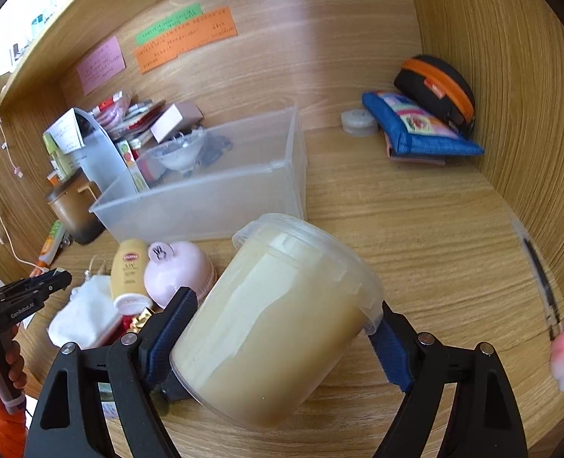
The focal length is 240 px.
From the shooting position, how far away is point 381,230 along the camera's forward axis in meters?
0.201

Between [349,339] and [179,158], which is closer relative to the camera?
[349,339]

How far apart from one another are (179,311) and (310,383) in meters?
0.060

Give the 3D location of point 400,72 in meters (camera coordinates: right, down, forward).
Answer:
(0.186, -0.242, 0.272)

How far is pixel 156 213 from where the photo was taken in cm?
21.6

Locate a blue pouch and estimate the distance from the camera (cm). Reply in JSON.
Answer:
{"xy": [421, 129], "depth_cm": 21.8}

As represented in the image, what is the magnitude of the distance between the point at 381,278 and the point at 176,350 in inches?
5.79

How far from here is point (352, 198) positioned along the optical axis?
243 mm

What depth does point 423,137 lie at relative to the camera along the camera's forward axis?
0.215 m

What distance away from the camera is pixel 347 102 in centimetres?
36.8

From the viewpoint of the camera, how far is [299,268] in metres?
0.074

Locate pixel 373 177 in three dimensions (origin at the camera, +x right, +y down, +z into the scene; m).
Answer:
(0.109, -0.061, 0.262)

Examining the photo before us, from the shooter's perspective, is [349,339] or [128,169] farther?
[128,169]

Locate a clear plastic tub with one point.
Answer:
(276, 319)

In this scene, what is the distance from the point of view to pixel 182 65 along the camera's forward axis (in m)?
0.331

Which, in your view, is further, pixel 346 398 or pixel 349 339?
pixel 346 398

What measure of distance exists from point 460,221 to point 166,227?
302mm

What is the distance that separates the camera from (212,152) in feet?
1.085

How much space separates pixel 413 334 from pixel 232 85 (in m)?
0.438
